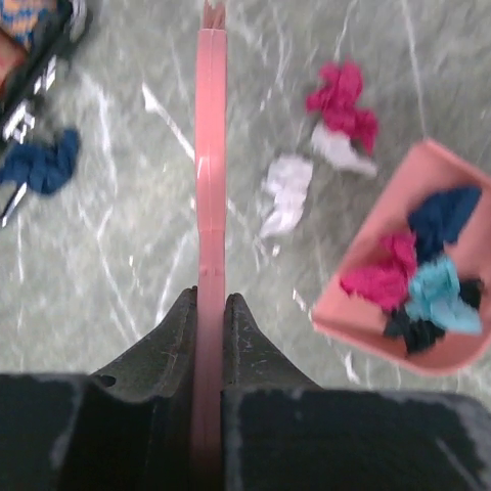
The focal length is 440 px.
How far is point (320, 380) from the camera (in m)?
0.416
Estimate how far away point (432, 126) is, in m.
0.360
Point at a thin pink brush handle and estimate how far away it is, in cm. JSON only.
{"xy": [210, 138], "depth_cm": 14.1}
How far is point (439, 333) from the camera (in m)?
0.313
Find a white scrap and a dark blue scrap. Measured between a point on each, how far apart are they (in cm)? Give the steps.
White scrap: pixel (330, 142), depth ≈ 34.7 cm
Dark blue scrap: pixel (439, 219), depth ≈ 28.7 cm
Gap in the image plane ≈ 8.6 cm
Depth gap = 34.7 − 28.7 = 6.0 cm
Total distance = √(gap in the image plane² + depth gap²) = √(8.6² + 6.0²) = 10.5 cm
